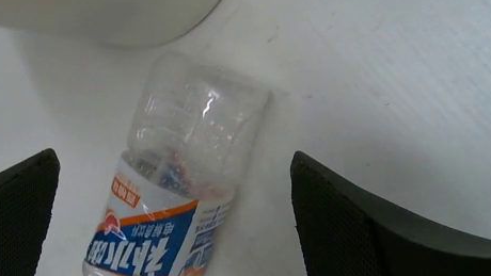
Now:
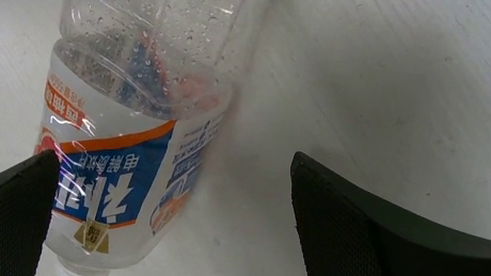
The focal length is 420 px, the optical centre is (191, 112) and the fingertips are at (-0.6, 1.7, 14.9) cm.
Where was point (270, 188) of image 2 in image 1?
[264, 264]
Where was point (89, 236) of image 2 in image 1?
out of view
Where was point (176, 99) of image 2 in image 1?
[198, 187]
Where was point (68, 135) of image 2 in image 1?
[126, 213]
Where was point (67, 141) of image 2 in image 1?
[125, 216]
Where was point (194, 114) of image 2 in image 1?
[210, 198]
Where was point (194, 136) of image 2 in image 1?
[210, 215]
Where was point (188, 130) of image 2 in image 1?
[206, 208]
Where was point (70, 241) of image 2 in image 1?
out of view
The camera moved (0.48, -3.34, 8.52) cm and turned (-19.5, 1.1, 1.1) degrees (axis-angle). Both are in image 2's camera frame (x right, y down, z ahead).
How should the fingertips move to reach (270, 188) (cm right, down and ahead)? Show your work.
In image 1: (264, 264)
Lens distortion: small
Corrected for the turn = (264, 264) rotated by (19.5, -1.1, -1.1) degrees = (253, 113)
Disparity in y = 113 - 188 = -75 px
Pixels from centre = 113 - 112 = 1 px
Depth = (focal length * move down - pixels from centre * move ahead) / disparity = (420 * (-3.34) - 1 * 8.52) / (-75) = (-1402.8 - 8.52) / (-75) = -1411.32 / (-75) = 18.8 cm
Right of the camera = (x - centre x) * depth / focal length = (270 - 191) * 18.8 / 420 = 3.5 cm
Down from the camera = (y - centre y) * depth / focal length = (188 - 112) * 18.8 / 420 = 3.4 cm
Offset = (right, down, depth) - fingertips = (3.5, 3.4, 18.8) - (-0.6, 1.7, 14.9) = (4.1, 1.7, 3.9) cm
Between the fingers? no
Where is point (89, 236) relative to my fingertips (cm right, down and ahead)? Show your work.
In image 1: out of view, so can't triangulate
Estimated depth ~ 16.9 cm
Right of the camera = (x - centre x) * depth / focal length = (89 - 191) * 16.9 / 420 = -4.1 cm
Down from the camera = (y - centre y) * depth / focal length = (236 - 112) * 16.9 / 420 = 5.0 cm
Offset = (right, down, depth) - fingertips = (-4.1, 5.0, 16.9) - (-0.6, 1.7, 14.9) = (-3.5, 3.3, 2.0) cm
Between the fingers? no
